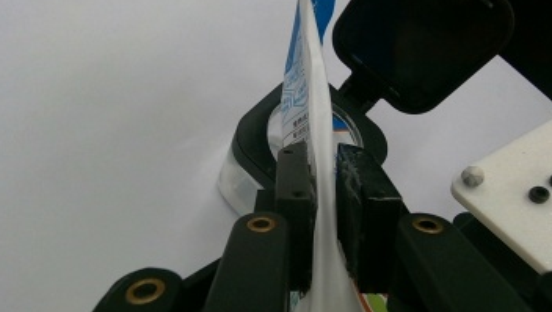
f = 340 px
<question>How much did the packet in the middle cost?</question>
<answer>I can't tell from the photo.</answer>
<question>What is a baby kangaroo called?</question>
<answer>A joey.</answer>
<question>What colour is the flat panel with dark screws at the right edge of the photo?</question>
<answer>The panel is white.</answer>
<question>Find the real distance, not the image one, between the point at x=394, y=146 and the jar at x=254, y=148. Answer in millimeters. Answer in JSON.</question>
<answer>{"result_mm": 179}</answer>
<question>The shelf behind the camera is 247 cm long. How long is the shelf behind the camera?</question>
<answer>The shelf is 247 cm long.</answer>
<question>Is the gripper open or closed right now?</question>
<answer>It's closed on a thin packet held between its jaws.</answer>
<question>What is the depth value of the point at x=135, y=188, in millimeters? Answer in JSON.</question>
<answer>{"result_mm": 228}</answer>
